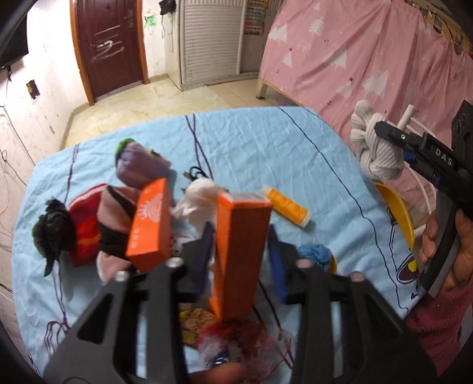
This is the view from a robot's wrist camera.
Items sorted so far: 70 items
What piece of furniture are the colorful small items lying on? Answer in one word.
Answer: Table
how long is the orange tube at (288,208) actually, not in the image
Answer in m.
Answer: 0.058 m
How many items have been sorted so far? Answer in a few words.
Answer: 70 items
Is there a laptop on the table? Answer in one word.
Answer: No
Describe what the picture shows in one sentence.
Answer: A gripper is over a table with a light blue cover and a pile of colorful small items, while another robot gripper holds a whitish object at the right.
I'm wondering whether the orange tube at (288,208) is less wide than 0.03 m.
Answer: Yes
